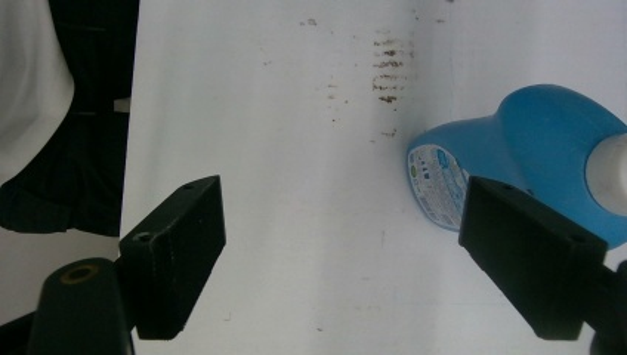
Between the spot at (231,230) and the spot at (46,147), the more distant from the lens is the spot at (46,147).
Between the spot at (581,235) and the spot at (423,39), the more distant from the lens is the spot at (423,39).
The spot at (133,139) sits 29.1 cm from the camera.
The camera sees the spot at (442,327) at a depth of 29.4 cm.
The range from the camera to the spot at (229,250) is 28.9 cm.
